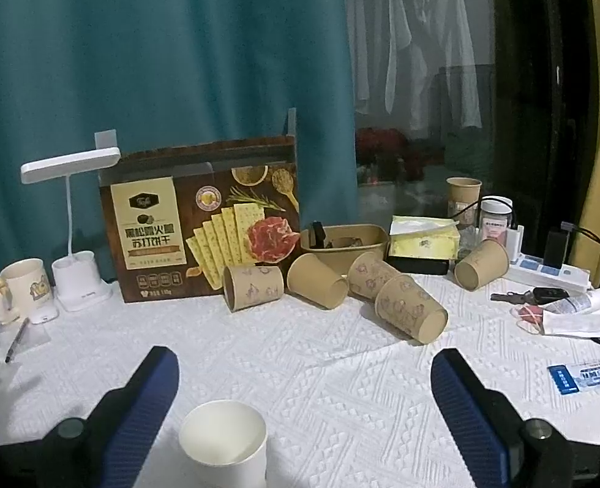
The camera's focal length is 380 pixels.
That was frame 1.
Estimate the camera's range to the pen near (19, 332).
500 mm
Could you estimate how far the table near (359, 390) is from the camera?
408 mm
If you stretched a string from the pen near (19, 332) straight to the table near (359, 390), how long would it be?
557 mm
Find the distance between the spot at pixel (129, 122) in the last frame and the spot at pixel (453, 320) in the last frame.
649 mm
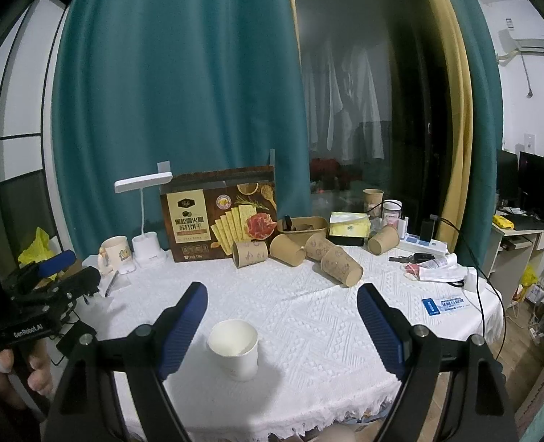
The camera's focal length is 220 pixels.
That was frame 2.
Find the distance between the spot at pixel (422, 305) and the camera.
367 mm
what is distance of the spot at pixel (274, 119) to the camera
623 mm
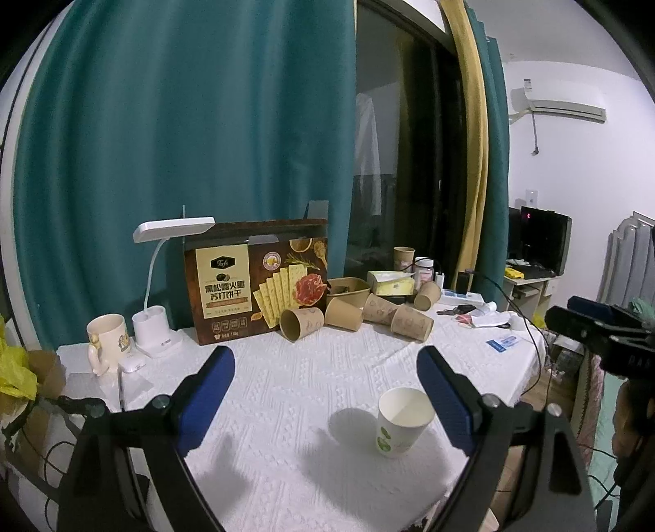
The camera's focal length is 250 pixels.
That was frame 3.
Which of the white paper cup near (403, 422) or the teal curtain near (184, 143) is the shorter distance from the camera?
the white paper cup
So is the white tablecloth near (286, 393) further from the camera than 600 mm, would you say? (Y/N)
N
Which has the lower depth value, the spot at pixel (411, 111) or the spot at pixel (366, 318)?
the spot at pixel (366, 318)
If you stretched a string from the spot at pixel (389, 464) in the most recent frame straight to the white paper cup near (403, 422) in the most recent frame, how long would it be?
82 mm
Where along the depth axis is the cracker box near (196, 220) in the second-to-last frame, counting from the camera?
604 mm
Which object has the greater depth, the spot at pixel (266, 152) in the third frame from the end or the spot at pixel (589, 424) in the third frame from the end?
the spot at pixel (266, 152) in the third frame from the end
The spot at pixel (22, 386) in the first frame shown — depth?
391 mm
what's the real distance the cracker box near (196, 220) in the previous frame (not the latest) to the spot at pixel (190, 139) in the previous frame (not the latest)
258 mm
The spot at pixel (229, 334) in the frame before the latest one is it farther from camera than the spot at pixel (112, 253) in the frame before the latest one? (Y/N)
N
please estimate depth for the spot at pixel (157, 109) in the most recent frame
374 mm
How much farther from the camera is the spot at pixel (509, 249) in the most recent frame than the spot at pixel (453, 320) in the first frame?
919 mm
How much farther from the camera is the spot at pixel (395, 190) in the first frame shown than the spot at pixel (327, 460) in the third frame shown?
922 mm
